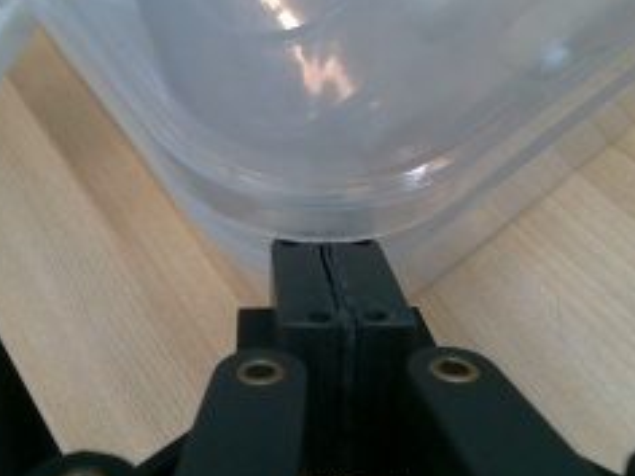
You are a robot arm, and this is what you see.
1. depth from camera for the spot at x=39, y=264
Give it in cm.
roughly 22.2 cm
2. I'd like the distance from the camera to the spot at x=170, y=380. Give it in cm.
roughly 20.6 cm
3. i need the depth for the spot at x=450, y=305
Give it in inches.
roughly 8.4 in
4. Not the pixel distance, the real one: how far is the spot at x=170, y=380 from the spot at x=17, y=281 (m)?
roughly 0.075 m
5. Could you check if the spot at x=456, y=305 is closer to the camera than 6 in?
no
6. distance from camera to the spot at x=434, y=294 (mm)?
roughly 215 mm
